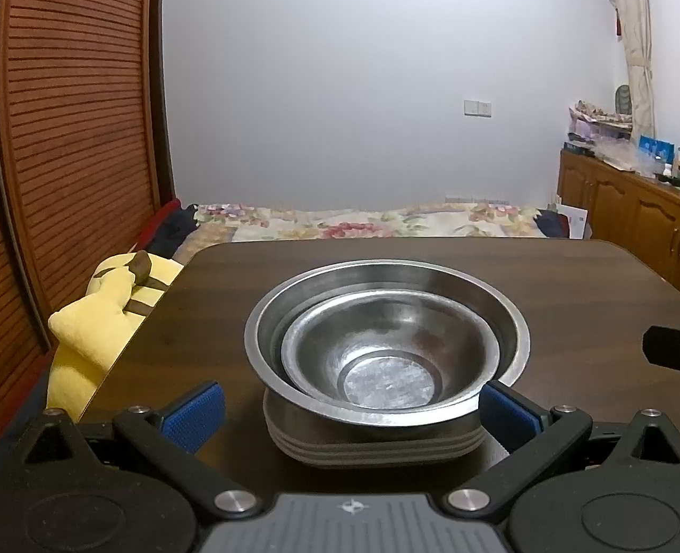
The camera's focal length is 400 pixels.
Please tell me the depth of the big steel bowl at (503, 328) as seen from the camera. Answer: Close to 9.7 inches.
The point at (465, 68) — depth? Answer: Close to 76.0 inches.
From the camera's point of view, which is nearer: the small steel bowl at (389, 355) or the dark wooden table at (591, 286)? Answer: It's the small steel bowl.
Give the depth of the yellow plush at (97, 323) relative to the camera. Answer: Maybe 18.9 inches.
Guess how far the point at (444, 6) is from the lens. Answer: Maybe 70.2 inches.
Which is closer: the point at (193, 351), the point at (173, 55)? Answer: It's the point at (193, 351).
